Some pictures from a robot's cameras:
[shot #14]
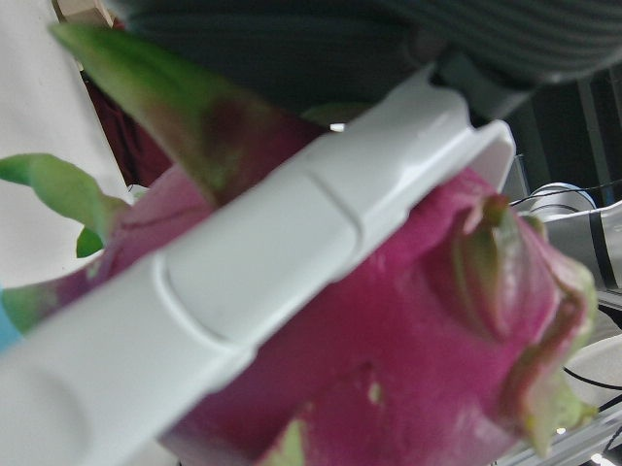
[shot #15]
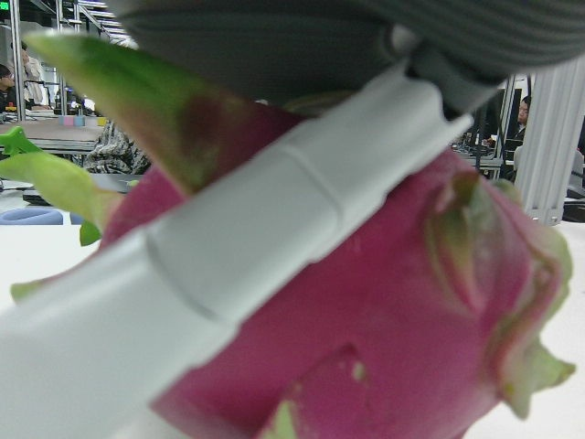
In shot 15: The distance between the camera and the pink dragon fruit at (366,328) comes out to 8.4 cm.
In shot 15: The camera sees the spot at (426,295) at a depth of 8.5 cm.
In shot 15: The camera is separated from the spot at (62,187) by 13.8 cm.
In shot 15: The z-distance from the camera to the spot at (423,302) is 8.5 cm.
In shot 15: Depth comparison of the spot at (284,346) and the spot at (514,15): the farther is the spot at (284,346).
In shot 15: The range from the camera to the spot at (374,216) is 8.6 cm.
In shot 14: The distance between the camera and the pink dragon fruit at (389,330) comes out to 8.0 cm.
